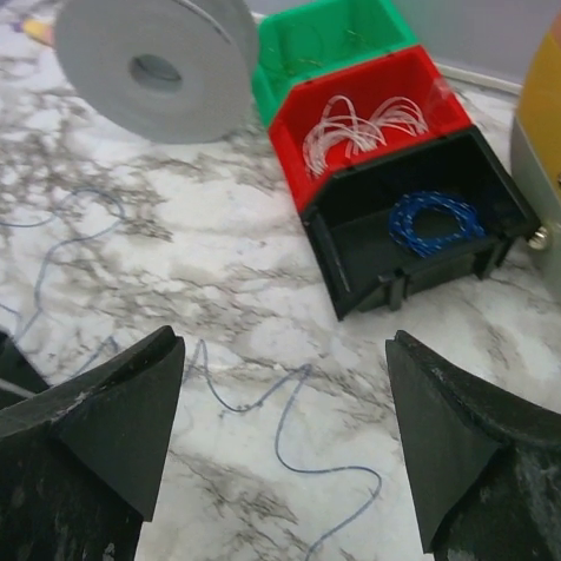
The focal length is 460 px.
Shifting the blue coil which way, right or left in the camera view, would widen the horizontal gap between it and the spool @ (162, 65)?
right
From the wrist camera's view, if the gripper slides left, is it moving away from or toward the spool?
toward
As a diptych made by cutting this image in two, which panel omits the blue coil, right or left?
left
